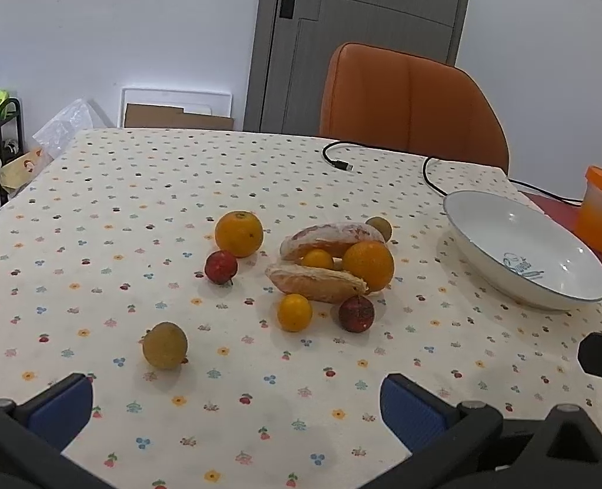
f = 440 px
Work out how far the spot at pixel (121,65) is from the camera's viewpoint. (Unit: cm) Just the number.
159.2
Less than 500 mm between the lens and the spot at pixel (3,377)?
yes
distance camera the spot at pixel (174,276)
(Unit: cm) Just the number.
31.4
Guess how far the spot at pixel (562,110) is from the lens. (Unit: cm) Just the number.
116.6
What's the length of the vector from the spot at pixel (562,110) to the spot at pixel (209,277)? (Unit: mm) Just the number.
1325
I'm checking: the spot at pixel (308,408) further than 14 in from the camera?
no
